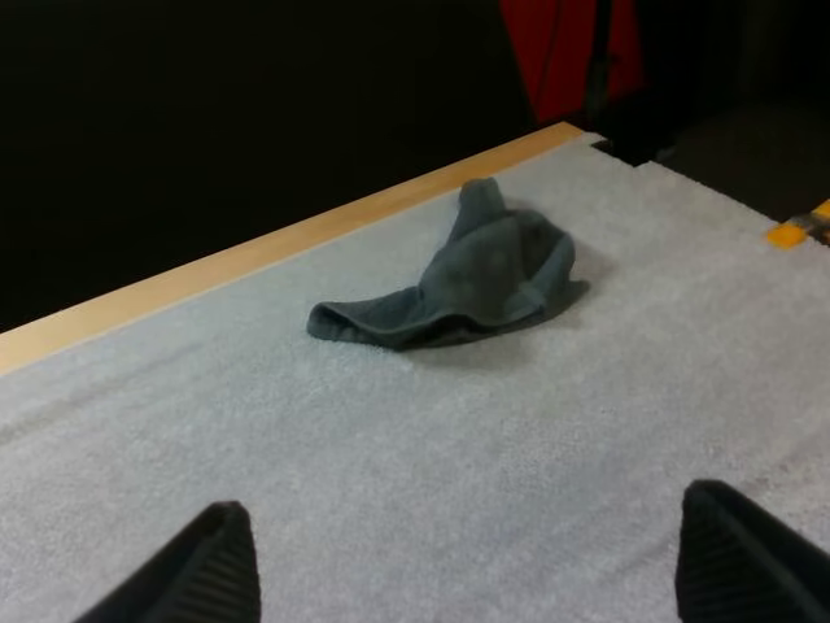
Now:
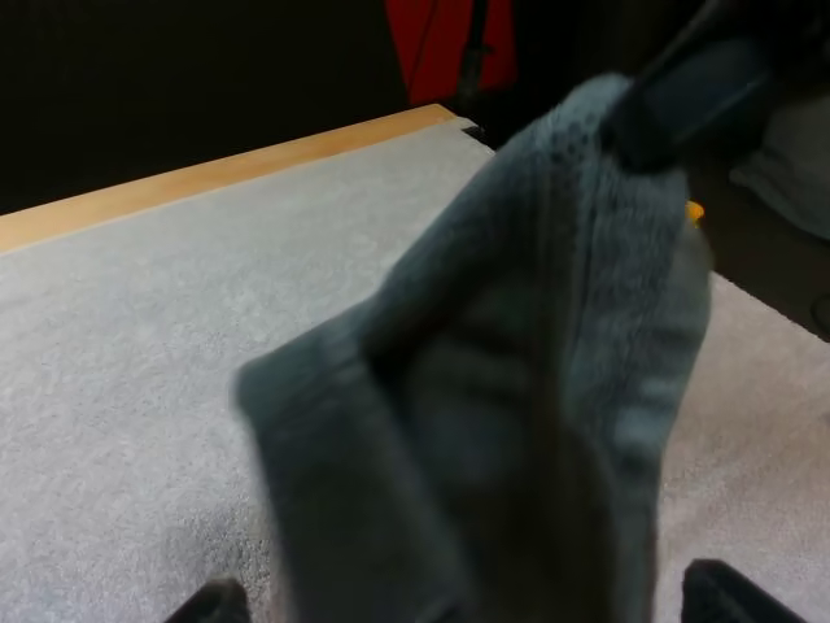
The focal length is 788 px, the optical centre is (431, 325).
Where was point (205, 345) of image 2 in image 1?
[358, 377]
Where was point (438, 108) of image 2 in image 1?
[566, 126]
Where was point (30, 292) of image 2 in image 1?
[202, 338]
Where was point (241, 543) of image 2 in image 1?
[403, 565]
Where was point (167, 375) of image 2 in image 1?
[326, 407]
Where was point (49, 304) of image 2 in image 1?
[219, 347]
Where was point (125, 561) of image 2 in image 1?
[298, 583]
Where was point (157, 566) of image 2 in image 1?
[327, 588]
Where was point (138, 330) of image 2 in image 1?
[297, 366]
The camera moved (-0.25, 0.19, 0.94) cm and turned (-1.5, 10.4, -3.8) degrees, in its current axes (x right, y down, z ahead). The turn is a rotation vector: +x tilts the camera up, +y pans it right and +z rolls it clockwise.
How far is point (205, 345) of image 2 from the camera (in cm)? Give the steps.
Match in image 1: (358, 377)
Lens distortion: small
With the camera's turn undone = (358, 377) rotated by (1.5, -10.4, 3.8) degrees = (207, 348)
Parallax in y = 348 - 345 = 3 px, too small to triangulate
Depth by eye ~ 51.3 cm
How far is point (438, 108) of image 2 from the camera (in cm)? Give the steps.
Match in image 1: (566, 126)
Lens distortion: small
With the camera's turn undone = (566, 126) rotated by (1.5, -10.4, 3.8) degrees = (436, 112)
Parallax in y = 112 - 108 = 4 px, too small to triangulate
Depth by eye ~ 85.8 cm
